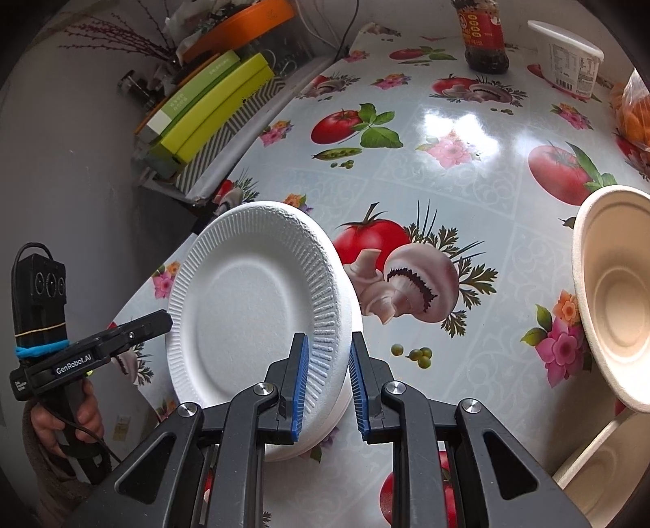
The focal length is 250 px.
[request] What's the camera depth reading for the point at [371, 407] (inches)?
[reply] 2.8 in
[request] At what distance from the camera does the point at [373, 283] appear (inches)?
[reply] 6.6 in
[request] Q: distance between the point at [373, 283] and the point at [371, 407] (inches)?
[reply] 4.1 in
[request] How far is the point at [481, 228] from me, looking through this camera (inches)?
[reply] 5.7 in
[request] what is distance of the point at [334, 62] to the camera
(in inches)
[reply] 16.8 in
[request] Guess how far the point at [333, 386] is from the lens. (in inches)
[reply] 4.2 in
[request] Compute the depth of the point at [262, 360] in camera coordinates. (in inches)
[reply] 5.7 in
